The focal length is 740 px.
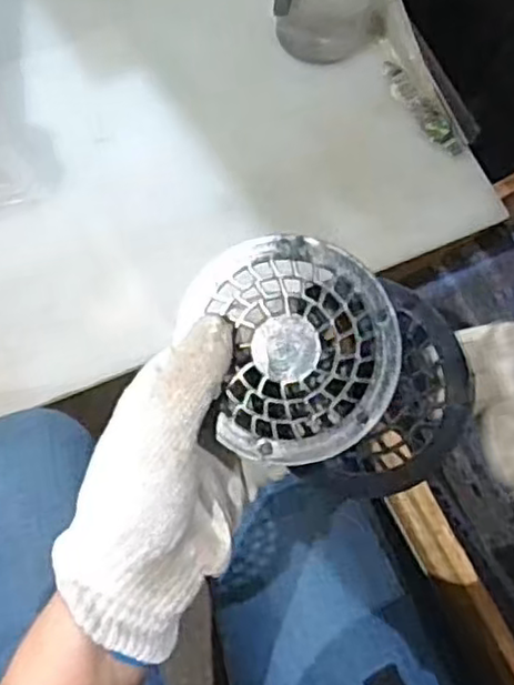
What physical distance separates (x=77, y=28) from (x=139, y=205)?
0.193 metres

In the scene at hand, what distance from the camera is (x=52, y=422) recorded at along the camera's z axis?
0.478m

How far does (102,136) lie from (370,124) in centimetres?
21.7

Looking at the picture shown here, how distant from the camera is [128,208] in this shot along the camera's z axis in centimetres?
56.0

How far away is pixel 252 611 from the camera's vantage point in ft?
1.863

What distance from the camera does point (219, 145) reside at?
582 mm

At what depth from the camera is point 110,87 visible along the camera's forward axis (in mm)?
601

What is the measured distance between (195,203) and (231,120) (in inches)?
3.23

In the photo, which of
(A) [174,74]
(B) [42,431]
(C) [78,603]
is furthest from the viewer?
(A) [174,74]

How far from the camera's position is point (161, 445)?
30.7cm

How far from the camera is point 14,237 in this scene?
21.56 inches

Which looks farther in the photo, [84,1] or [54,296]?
[84,1]

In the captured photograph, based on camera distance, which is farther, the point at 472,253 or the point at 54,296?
the point at 472,253

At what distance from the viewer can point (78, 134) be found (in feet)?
1.911

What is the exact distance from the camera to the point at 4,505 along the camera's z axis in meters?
0.441

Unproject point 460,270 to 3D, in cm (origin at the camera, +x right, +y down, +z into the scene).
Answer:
(19.8, -7.2, 73.6)

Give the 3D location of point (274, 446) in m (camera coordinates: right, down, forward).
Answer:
(0.007, 0.045, 0.336)

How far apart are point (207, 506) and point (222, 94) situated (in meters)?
0.376

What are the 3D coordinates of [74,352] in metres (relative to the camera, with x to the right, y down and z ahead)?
(-0.129, 0.007, 0.525)

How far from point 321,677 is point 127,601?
0.274m

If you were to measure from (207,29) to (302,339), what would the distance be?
1.299 feet

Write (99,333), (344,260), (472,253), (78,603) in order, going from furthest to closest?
(472,253)
(99,333)
(344,260)
(78,603)

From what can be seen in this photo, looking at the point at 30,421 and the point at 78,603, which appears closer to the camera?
the point at 78,603
